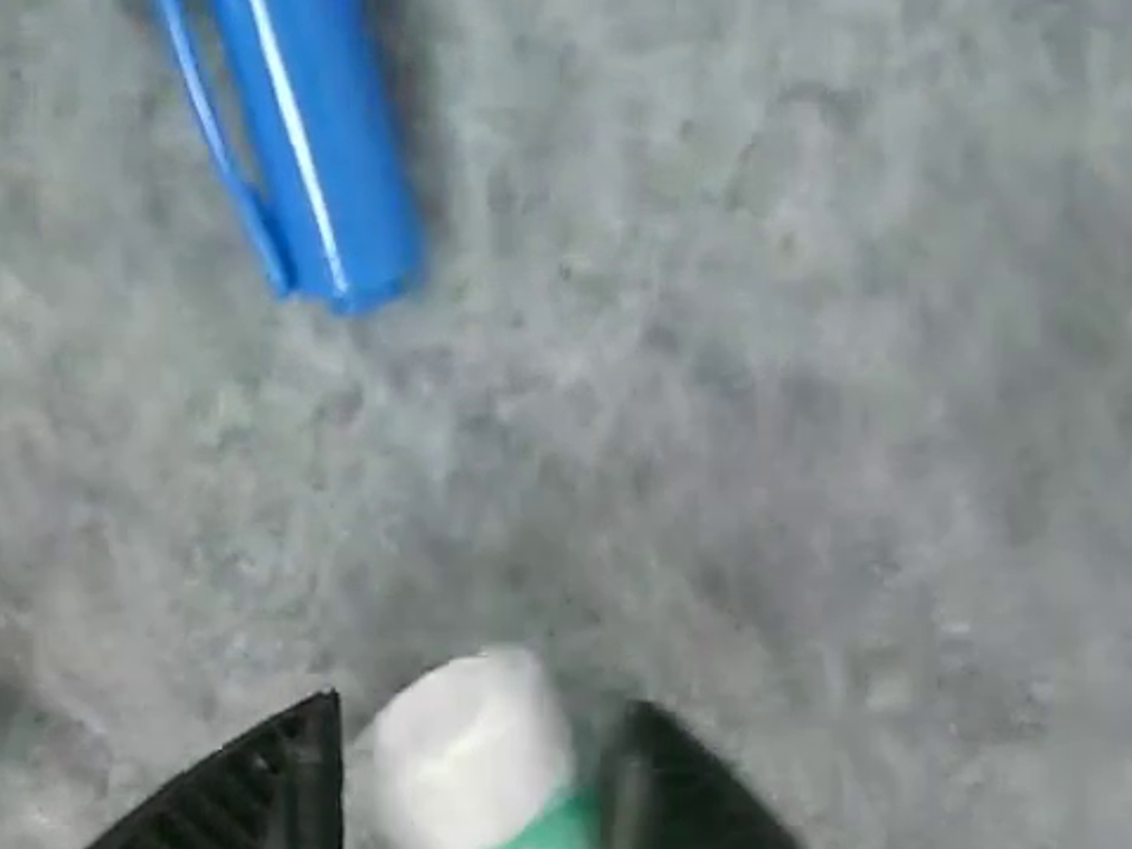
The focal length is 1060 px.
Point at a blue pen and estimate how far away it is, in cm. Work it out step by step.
Location: (313, 147)
Endpoints: (216, 163), (390, 120)
Apparent size = √((390 − 216)² + (163 − 120)²) = 179 px
Physical size ≈ 1.6 cm
Distance = focal length × physical size / apparent size = 1060 × 1.6 / 179 = 9.5 cm
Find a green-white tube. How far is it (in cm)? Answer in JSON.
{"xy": [488, 831], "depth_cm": 11.2}
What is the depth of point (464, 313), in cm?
10.7
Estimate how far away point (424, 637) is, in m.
0.123
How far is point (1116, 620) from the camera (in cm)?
12.0
